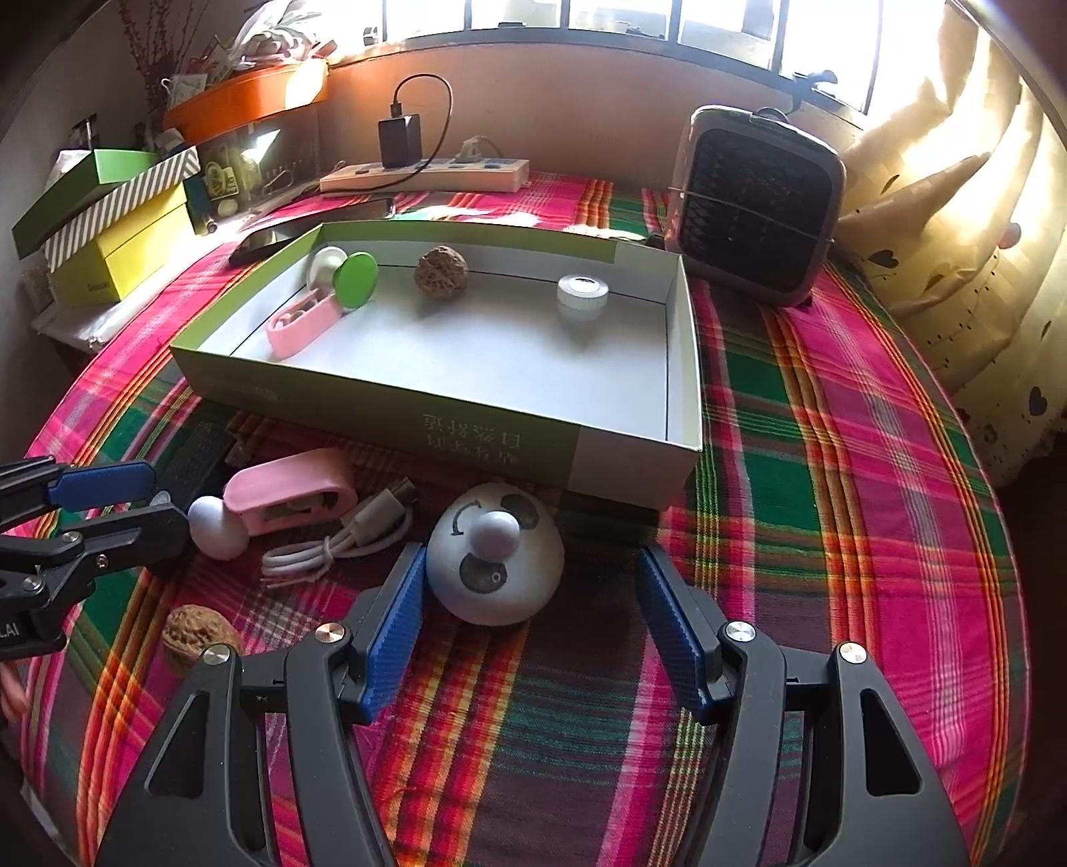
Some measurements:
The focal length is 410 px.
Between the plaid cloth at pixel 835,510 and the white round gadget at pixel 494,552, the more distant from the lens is the plaid cloth.
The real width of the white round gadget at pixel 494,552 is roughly 4 centimeters.
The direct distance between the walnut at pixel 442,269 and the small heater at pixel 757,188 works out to 20 centimeters.
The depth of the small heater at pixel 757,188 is 19 centimeters.
